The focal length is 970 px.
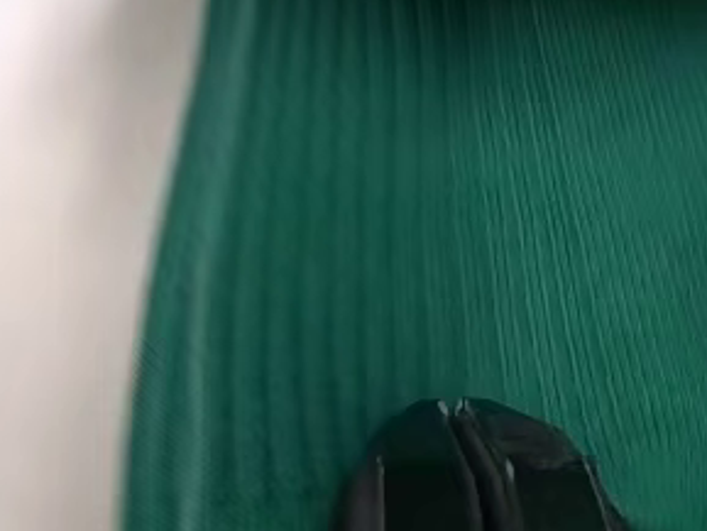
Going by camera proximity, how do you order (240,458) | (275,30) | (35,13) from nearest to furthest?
(240,458)
(275,30)
(35,13)

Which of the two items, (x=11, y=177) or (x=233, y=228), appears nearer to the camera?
(x=233, y=228)

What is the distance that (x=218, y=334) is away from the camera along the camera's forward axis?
0.10 meters

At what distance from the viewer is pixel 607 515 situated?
69 mm

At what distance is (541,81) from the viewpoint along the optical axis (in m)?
0.12

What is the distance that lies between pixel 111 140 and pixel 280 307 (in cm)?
6.3

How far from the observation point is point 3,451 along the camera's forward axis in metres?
0.13

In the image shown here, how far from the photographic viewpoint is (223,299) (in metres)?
0.10

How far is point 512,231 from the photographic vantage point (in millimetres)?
112

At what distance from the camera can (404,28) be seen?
12.1 cm

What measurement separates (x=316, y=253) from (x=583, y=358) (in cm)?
3.1

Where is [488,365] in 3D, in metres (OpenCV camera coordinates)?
(0.014, 0.011, 0.101)

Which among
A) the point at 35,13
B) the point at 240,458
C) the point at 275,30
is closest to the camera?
the point at 240,458

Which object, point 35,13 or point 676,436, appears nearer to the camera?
point 676,436

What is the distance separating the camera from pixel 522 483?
0.07 metres

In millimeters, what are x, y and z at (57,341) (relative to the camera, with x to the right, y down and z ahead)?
(-41, 11, 133)

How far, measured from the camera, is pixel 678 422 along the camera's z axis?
0.324ft

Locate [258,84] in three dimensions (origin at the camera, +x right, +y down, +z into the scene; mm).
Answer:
(-11, -22, 119)

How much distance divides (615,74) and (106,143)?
3.02 inches

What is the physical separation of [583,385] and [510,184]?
0.03m

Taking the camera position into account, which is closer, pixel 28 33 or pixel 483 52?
pixel 483 52
